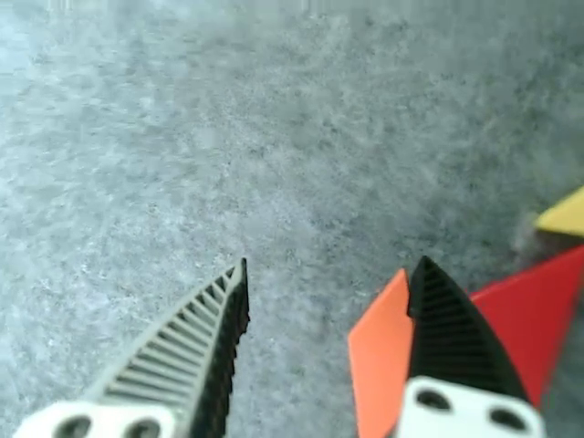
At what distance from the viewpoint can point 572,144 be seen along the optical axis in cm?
15.6

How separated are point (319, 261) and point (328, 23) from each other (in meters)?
0.101

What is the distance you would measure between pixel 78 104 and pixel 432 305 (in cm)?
18.7

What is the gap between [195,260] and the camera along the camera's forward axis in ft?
0.612

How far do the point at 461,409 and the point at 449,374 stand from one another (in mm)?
11

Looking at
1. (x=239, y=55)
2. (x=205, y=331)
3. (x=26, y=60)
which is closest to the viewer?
(x=205, y=331)

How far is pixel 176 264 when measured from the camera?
0.188m

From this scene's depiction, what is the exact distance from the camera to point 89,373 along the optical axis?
19.6 centimetres

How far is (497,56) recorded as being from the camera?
0.530 feet

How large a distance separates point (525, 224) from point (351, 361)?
87mm

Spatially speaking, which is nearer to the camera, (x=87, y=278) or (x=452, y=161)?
(x=452, y=161)

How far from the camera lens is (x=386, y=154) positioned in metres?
0.170

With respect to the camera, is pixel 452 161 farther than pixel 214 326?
Yes

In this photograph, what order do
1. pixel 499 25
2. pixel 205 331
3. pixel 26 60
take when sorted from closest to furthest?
pixel 205 331, pixel 499 25, pixel 26 60

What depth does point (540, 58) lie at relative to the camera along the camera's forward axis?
158 millimetres

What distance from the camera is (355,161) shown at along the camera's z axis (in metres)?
0.173

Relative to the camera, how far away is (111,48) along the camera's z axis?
198mm

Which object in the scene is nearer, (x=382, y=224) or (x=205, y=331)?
(x=205, y=331)

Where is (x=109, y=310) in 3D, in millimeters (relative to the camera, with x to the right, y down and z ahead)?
(-85, 42, 195)

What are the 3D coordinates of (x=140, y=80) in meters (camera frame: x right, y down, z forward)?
(-0.070, -0.066, 0.194)

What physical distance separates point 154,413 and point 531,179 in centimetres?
15.3

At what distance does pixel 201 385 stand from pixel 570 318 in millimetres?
143

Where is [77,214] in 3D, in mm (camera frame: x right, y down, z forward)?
(-103, -3, 200)
